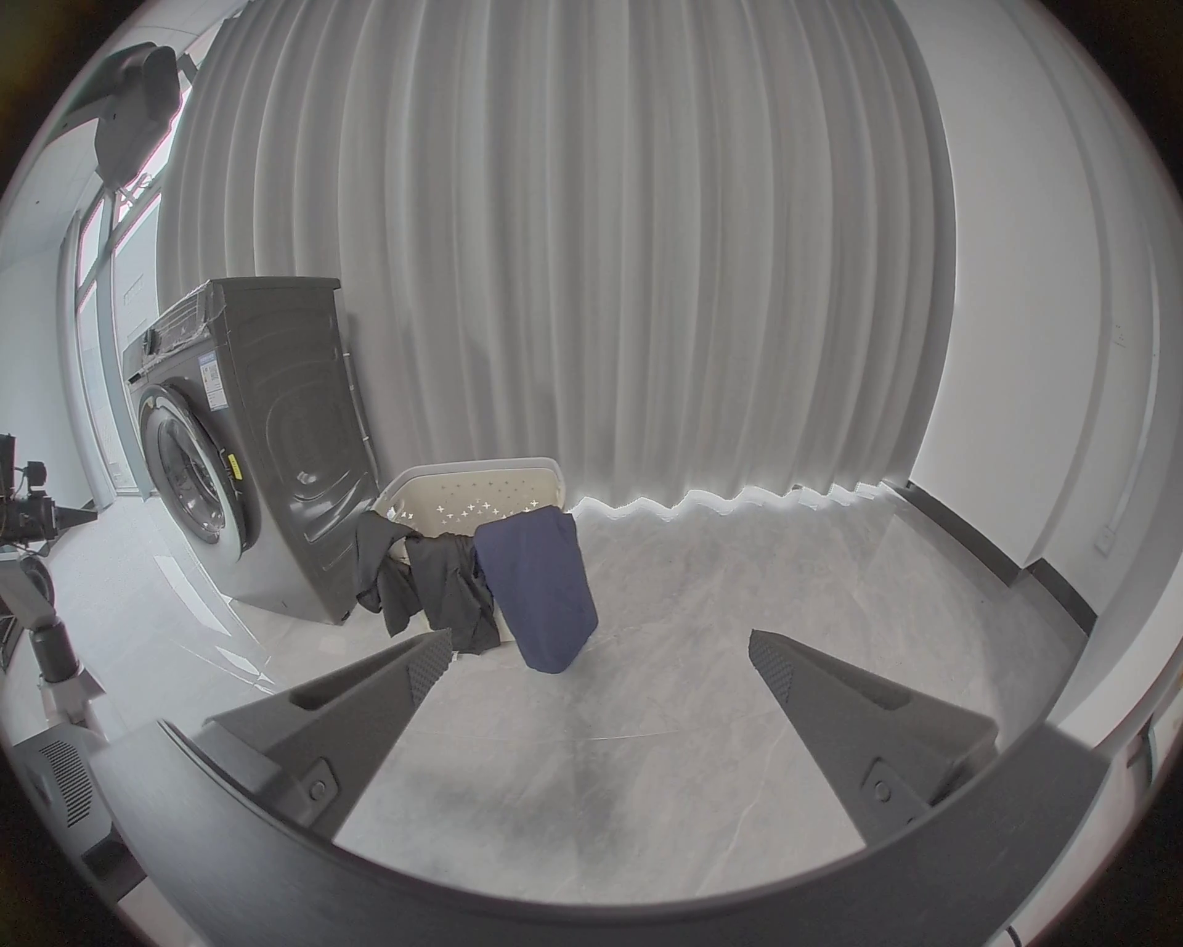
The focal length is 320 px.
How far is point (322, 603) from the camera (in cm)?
61.3
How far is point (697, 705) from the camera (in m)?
0.539
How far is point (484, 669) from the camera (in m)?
0.618
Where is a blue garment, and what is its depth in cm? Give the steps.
Pixel: (527, 553)
Endpoints: (499, 604), (586, 579)
Size in pixels = √((586 - 499)² + (604 - 579)²) = 91 px
Actual size ≈ 16.0 cm
Distance from the camera = focal length · actual size / size in pixels = 320 · 16.0 / 91 = 56.3 cm
